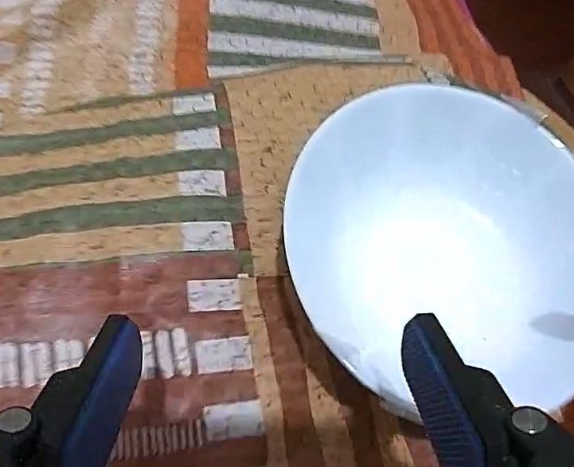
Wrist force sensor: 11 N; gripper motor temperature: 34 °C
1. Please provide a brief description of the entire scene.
A pale, glossy round bowl or dish rests on a multicoloured striped fabric surface with bands of tan, green, white and reddish brown. Two dark gripper fingers extend into view from the lower part of the image, one of them overlapping the near edge of the dish.
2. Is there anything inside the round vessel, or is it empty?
The round vessel appears to be empty.
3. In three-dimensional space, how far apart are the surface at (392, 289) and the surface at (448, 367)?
~11.7 cm
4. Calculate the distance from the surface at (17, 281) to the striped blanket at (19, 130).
~8.4 cm
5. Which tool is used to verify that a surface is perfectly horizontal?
A spirit level.
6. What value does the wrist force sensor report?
The wrist force sensor reports 11 N.
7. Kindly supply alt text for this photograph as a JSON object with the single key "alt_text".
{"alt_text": "Two dark gripper fingers near a glossy, pale round dish on a striped, multicoloured cloth."}
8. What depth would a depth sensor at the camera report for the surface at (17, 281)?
~17.1 cm
